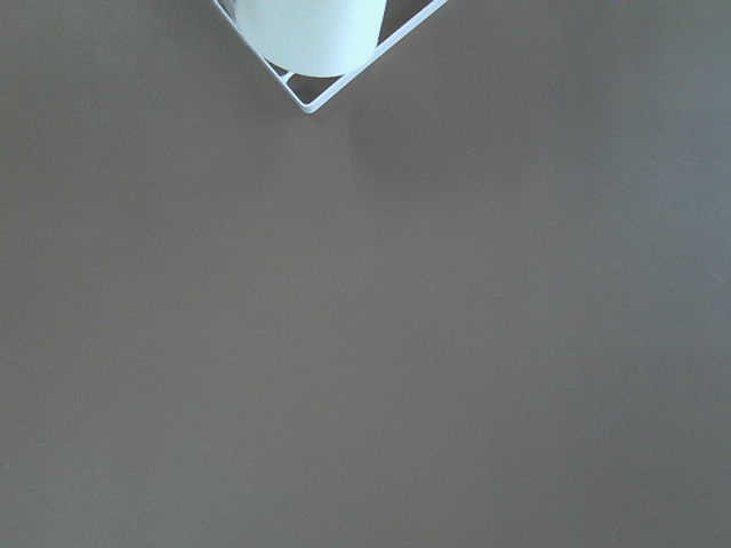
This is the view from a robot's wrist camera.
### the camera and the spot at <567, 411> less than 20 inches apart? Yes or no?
Yes.

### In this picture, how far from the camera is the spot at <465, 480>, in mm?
358 millimeters.

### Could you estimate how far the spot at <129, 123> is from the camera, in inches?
14.5 inches.

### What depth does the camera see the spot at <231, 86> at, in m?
0.368 meters.

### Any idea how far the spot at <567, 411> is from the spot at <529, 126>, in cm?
19.6 centimeters.

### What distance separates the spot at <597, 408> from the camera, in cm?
35.8 centimeters.

